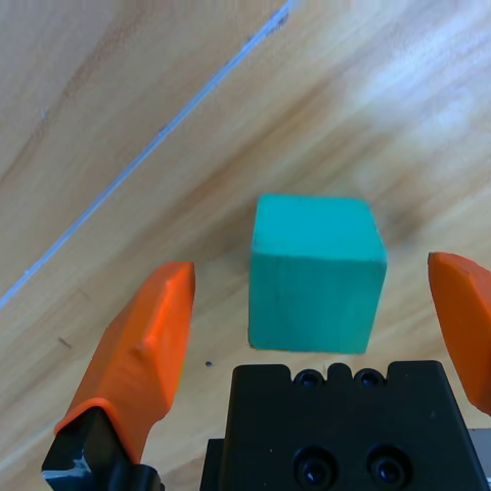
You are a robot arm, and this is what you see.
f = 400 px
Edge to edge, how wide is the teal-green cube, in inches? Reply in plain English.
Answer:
It's about 1.6 inches across.
